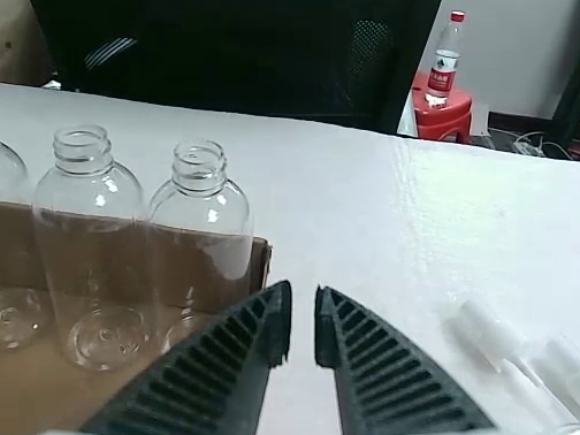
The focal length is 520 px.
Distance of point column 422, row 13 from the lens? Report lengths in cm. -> As far as I can tell, point column 422, row 13 is 51.0 cm from the camera.
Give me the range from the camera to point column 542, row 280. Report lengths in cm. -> Point column 542, row 280 sits 38.0 cm from the camera.
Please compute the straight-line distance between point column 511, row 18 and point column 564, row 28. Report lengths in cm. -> The real-world distance between point column 511, row 18 and point column 564, row 28 is approximately 17.0 cm.
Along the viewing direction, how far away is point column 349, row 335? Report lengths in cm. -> The camera sees point column 349, row 335 at a depth of 12.5 cm.
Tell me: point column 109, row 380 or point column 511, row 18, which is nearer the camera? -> Depth-wise, of point column 109, row 380 and point column 511, row 18, the nearer is point column 109, row 380.
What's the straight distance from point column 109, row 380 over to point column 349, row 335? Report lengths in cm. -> The real-world distance between point column 109, row 380 and point column 349, row 335 is approximately 18.4 cm.
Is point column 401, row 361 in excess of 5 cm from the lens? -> yes
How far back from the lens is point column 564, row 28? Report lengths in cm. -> Point column 564, row 28 lies at roughly 162.2 cm from the camera.
